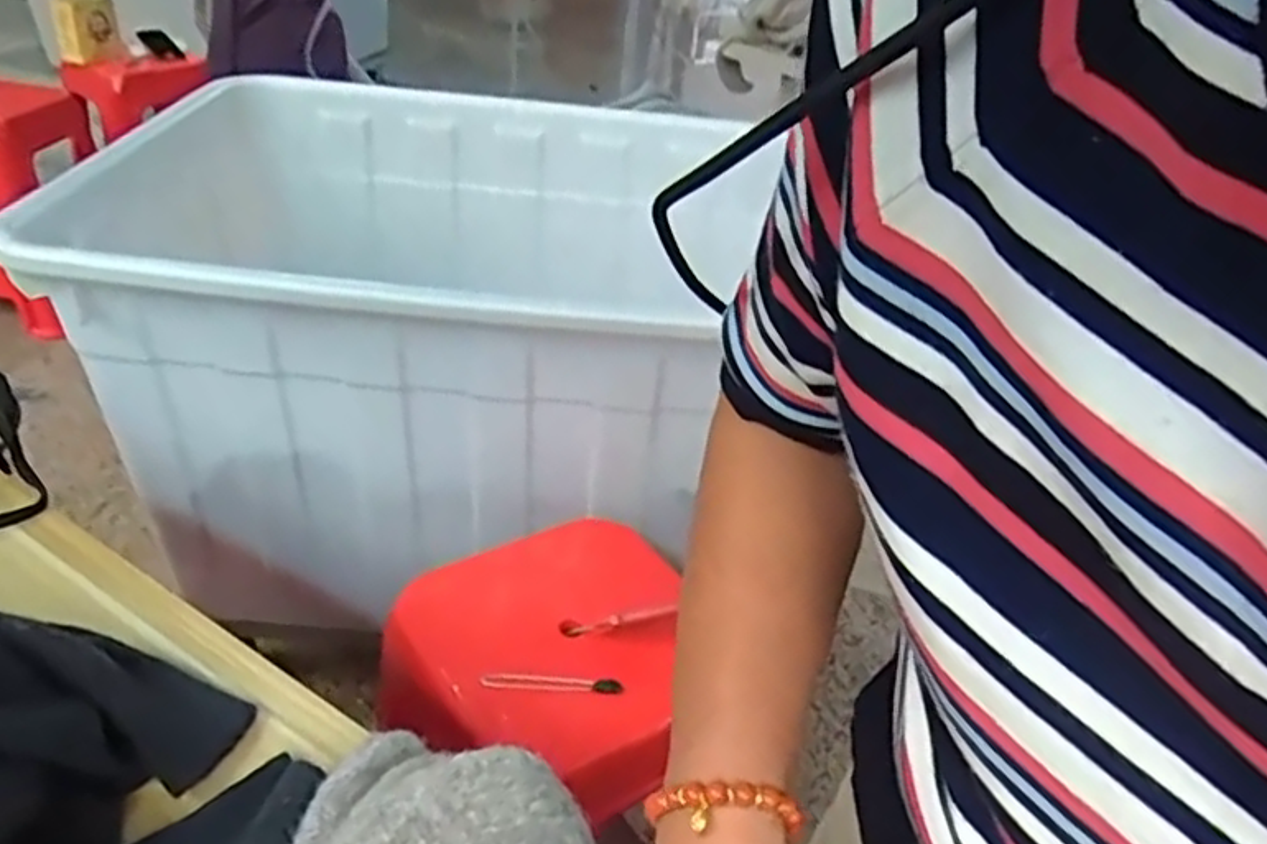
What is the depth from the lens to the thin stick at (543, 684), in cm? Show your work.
Edges: (479, 680), (623, 686)
Actual size parallel to the image plane ≈ 14.0 cm
Size in the image = sqrt((623 - 479)^2 + (686 - 680)^2) = 144 px
Focal length ≈ 930 px
Depth = focal length * actual size / size in the image = 930 * 14.0 / 144 = 90.4 cm
